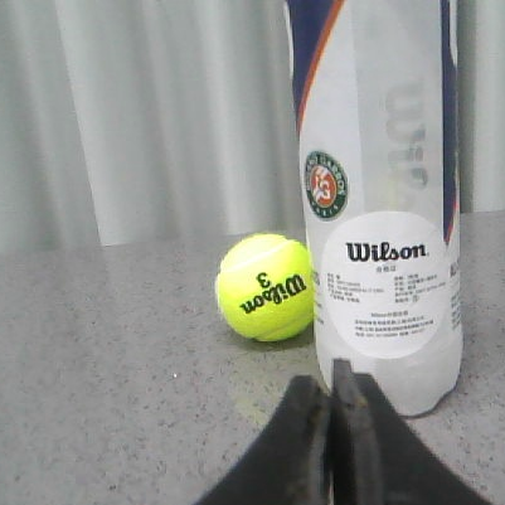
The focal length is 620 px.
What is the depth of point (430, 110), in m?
0.255
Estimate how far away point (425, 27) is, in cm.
24.4
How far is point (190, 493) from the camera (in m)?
0.260
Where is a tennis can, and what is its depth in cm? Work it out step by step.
Location: (384, 214)
Endpoints: (303, 209), (459, 206)
Span in pixels = √((459 − 303)² + (209 − 206)²) = 156 px
Actual span ≈ 7.1 cm
Distance from the camera = focal length × actual span / span in pixels = 620 × 7.1 / 156 = 28.2 cm
